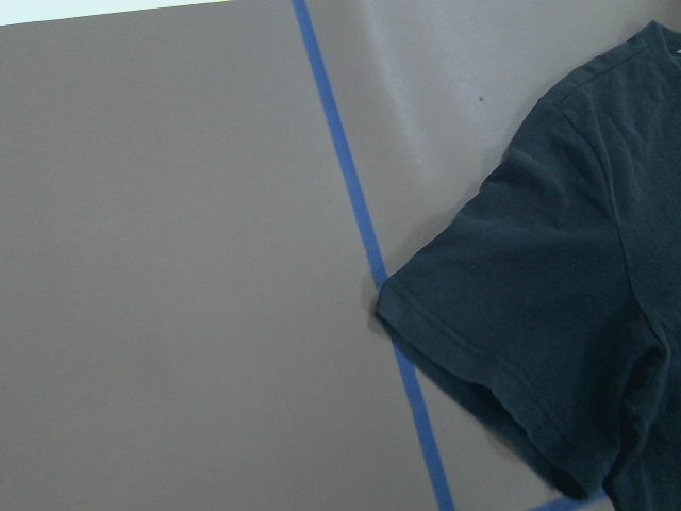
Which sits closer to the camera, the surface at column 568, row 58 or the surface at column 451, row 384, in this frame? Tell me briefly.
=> The surface at column 451, row 384 is closer.
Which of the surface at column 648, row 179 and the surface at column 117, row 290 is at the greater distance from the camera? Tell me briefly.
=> The surface at column 648, row 179 is the farther one.
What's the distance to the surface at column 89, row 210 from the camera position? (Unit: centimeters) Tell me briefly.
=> Roughly 31.2 centimeters.
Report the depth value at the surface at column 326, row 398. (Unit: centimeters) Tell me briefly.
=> I'd estimate 30.4 centimeters.
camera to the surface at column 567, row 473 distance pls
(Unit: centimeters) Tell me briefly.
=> About 31.6 centimeters from the camera.
